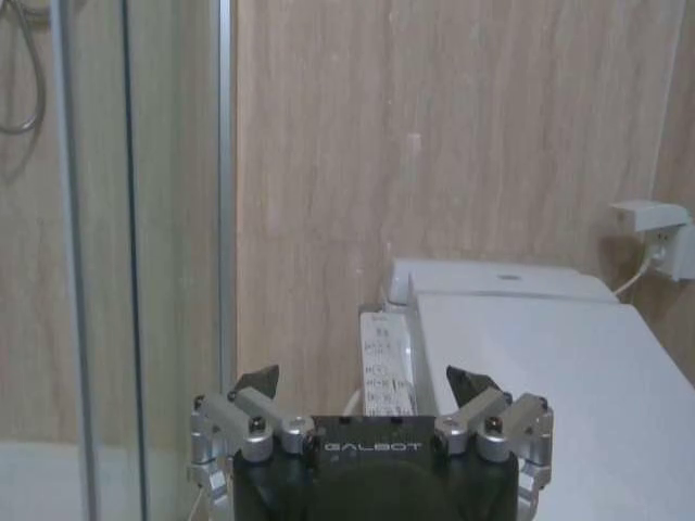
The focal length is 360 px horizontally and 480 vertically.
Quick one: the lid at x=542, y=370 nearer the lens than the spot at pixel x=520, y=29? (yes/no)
Yes.
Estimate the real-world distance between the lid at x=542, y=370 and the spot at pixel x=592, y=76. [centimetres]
69.9 centimetres.
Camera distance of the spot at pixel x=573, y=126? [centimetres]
90.4 centimetres.
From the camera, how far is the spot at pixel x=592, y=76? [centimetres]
89.1 centimetres.
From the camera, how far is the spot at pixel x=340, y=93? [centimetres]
86.7 centimetres.
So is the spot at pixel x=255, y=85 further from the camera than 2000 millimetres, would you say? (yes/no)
No.
